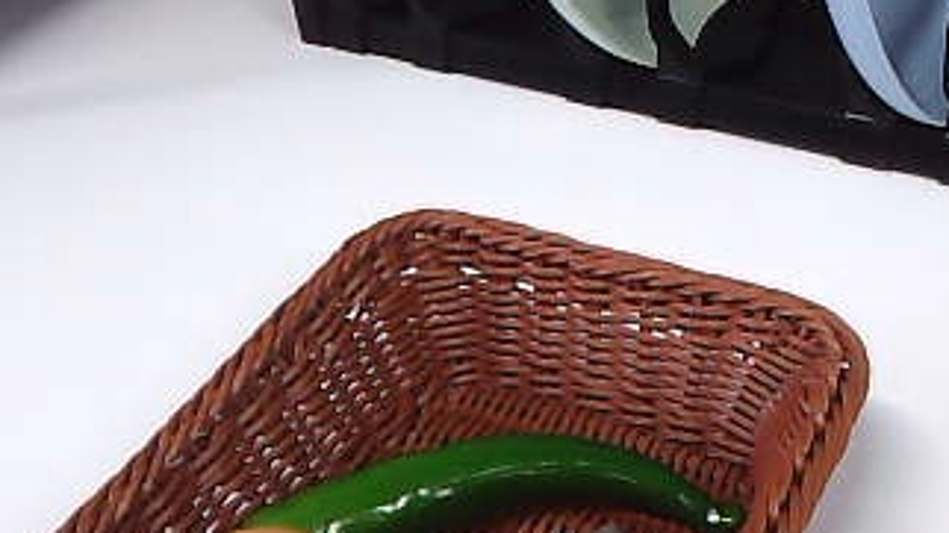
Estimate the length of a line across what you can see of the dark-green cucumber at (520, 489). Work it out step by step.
True size ~ 13.2 cm
Edges: (277, 501), (689, 482)
Size in pixels = sqrt((689 - 277)**2 + (501 - 482)**2) = 412 px
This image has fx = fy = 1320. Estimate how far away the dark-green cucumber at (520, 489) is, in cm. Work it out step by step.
Distance from the camera = focal length * true size / size in pixels = 1320 * 13.2 / 412 = 42.3 cm
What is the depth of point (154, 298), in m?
0.579
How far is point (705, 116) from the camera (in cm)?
64.9
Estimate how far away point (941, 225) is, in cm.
58.6
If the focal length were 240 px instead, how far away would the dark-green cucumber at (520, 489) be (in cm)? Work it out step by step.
Distance from the camera = focal length * true size / size in pixels = 240 * 13.2 / 412 = 7.7 cm
